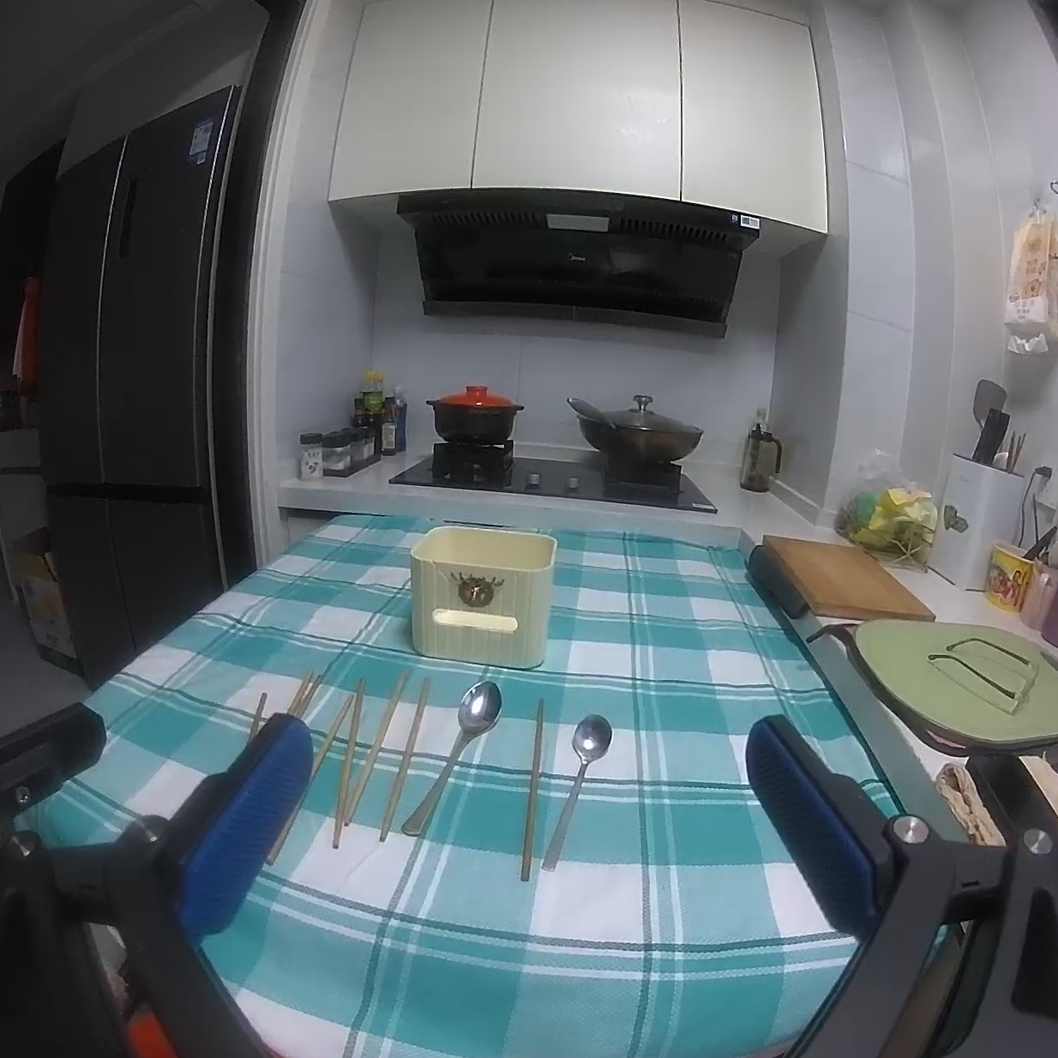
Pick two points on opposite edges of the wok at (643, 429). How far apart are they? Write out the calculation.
Physical size ≈ 29.7 cm
Edges: (580, 429), (700, 429)
Apparent size = 700 - 580 = 120 px
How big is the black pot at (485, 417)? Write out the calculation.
Physical size ≈ 20.0 cm
Edges: (435, 413), (515, 417)
Apparent size = √((515 - 435)² + (417 - 413)²) = 80 px
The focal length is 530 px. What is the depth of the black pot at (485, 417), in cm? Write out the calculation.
Distance from the camera = focal length × physical size / apparent size = 530 × 20.0 / 80 = 132.5 cm
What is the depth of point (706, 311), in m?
1.309
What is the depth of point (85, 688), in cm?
143.2
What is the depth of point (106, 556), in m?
1.190
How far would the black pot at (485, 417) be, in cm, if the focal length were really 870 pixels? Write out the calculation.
Distance from the camera = focal length × physical size / apparent size = 870 × 20.0 / 80 = 217.5 cm
